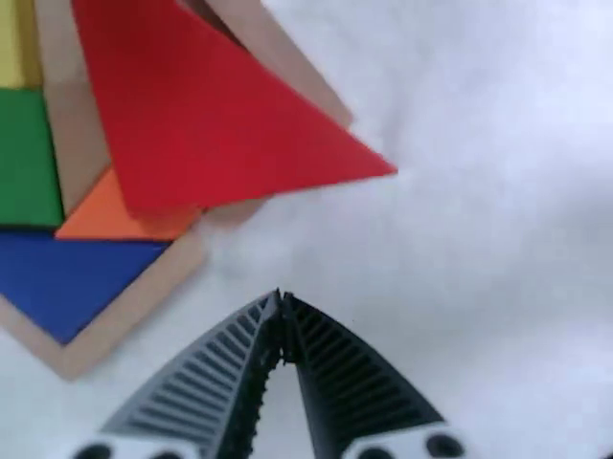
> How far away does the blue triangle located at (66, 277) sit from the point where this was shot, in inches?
5.1 in
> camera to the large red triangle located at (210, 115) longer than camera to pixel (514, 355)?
No
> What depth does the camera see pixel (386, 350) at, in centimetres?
14.3 cm
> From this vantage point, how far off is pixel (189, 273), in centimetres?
13.1 cm
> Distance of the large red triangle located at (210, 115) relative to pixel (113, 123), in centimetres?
2.6 cm
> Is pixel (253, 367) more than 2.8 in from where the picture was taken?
Yes
